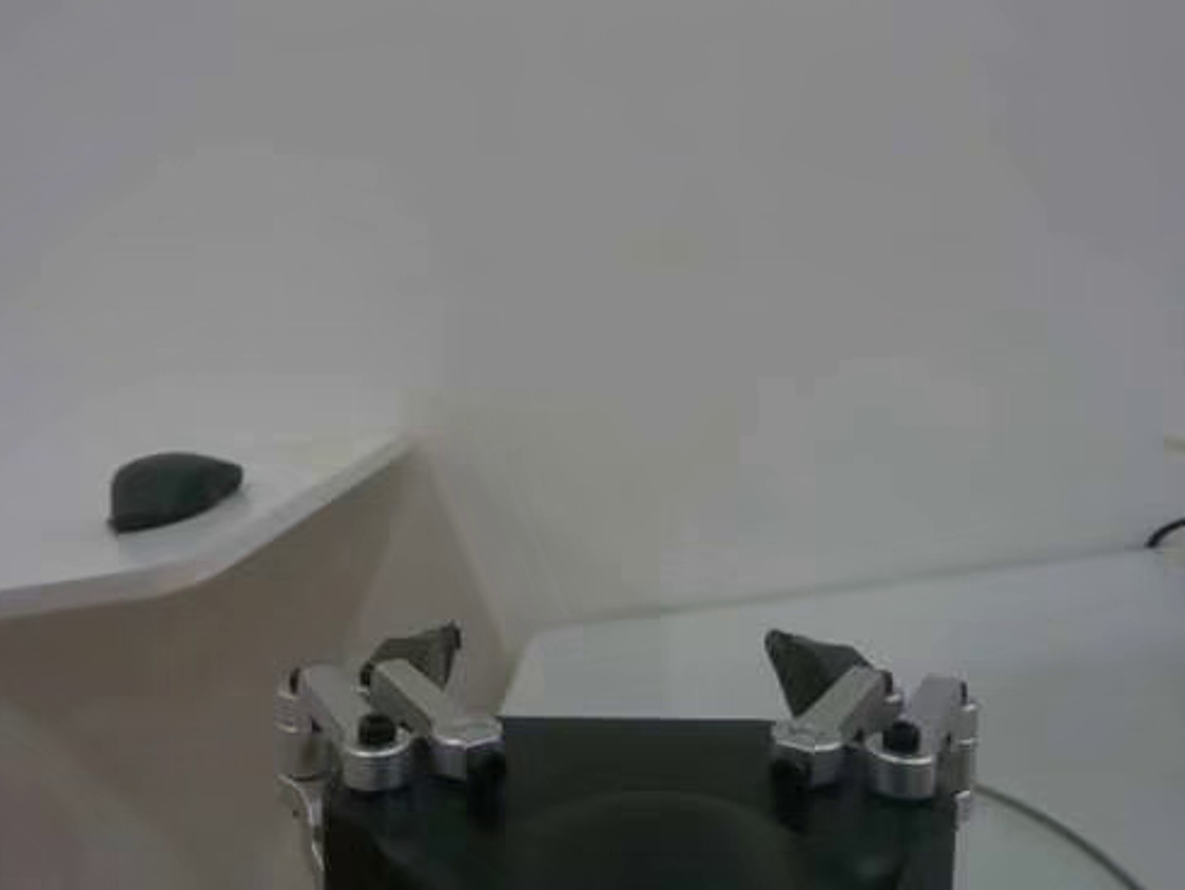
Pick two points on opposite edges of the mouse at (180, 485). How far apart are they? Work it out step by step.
Real span ≈ 8.8 cm
Edge pixels: (112, 499), (242, 473)
Span in pixels = √((242 − 112)² + (499 − 473)²) = 133 px
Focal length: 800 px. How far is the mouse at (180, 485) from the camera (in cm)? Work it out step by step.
Distance = focal length × real span ÷ span in pixels = 800 × 8.8 ÷ 133 = 52.9 cm
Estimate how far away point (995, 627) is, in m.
0.595
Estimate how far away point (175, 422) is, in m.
0.726
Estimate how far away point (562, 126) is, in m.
0.642
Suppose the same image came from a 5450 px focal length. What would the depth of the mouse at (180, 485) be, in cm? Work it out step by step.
Distance = focal length × real span ÷ span in pixels = 5450 × 8.8 ÷ 133 = 360.6 cm
